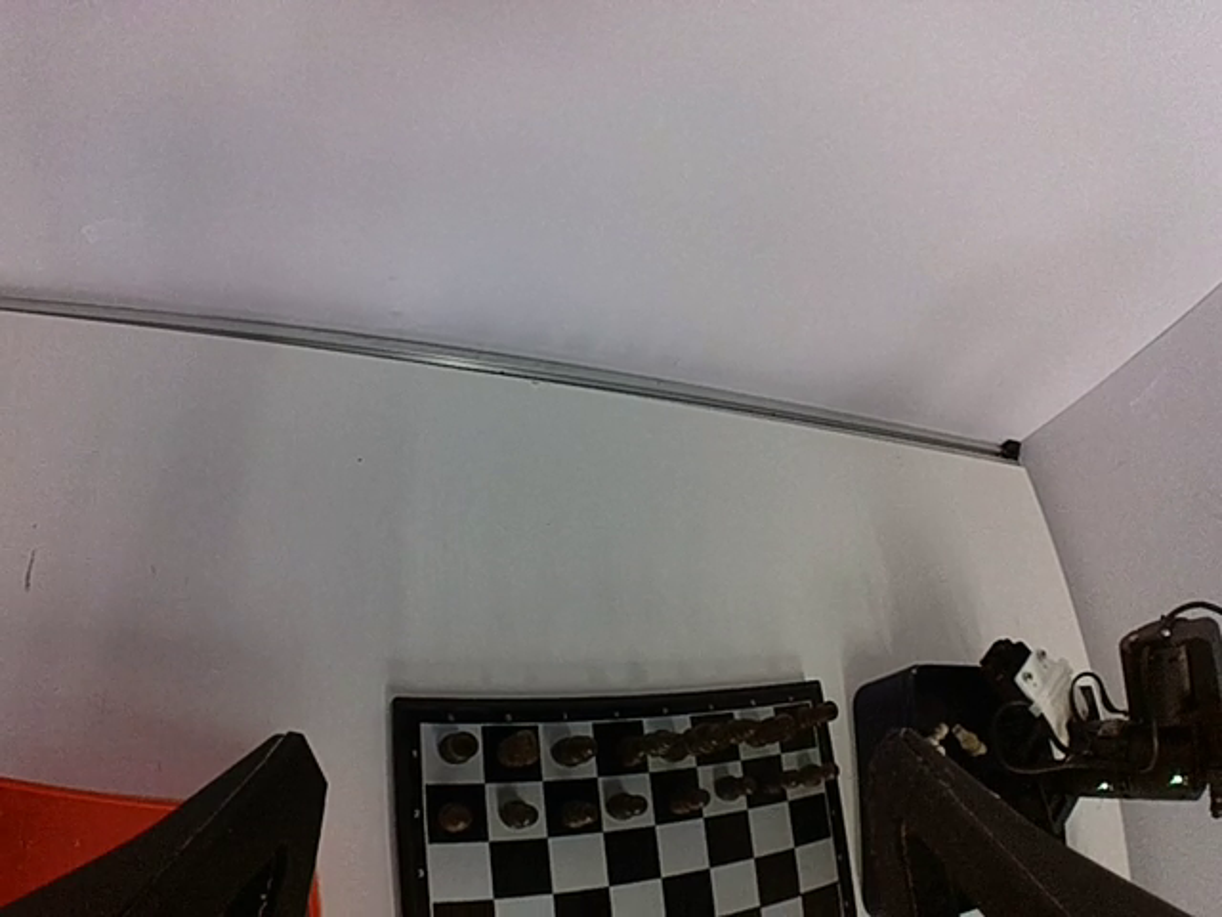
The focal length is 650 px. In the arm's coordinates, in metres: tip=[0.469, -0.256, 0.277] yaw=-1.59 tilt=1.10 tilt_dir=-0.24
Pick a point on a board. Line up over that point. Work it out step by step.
Board: pixel (766, 854)
Spot straight below the gripper: (390, 818)
Gap right in the image ≈ 0.219 m
Gap up in the image ≈ -0.019 m
Image right, in the arm's axes = (cos(yaw), sin(yaw)) = (cos(-1.59), sin(-1.59)) = (-0.019, -1.000)
Image up, in the arm's axes = (-sin(yaw), cos(yaw)) = (1.000, -0.019)
Move = gap right * image right + gap up * image up = 0.219 * (-0.019, -1.000) + (-0.019) * (1.000, -0.019) = (-0.023, -0.219) m
Target = tip + move = (0.469, -0.256) + (-0.023, -0.219) = (0.446, -0.475) m
Length of the move = sqrt((-0.023)^2 + (-0.219)^2) = 0.220 m
Lined up already (within 0.02 m)? 0.220 >= 0.02, so no
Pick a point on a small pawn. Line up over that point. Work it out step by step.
Small pawn: pixel (625, 807)
Spot straight below the gripper: (390, 818)
Gap right in the image ≈ 0.118 m
Gap up in the image ≈ 0.013 m
Image right, in the arm's axes = (cos(yaw), sin(yaw)) = (cos(-1.59), sin(-1.59)) = (-0.019, -1.000)
Image up, in the arm's axes = (-sin(yaw), cos(yaw)) = (1.000, -0.019)
Move = gap right * image right + gap up * image up = 0.118 * (-0.019, -1.000) + 0.013 * (1.000, -0.019) = (0.011, -0.118) m
Target = tip + move = (0.469, -0.256) + (0.011, -0.118) = (0.480, -0.374) m
Length of the move = sqrt(0.011^2 + (-0.118)^2) = 0.119 m
Lined up already (within 0.02 m)? 0.119 >= 0.02, so no
